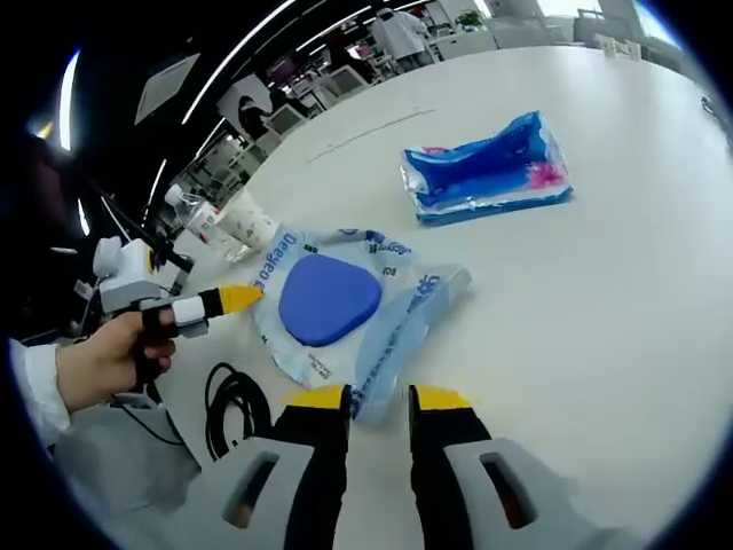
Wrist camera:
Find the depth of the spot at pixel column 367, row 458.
Approx. 11.2 cm

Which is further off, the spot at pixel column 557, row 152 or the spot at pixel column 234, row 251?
The spot at pixel column 234, row 251

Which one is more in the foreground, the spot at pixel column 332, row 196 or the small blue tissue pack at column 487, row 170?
The small blue tissue pack at column 487, row 170

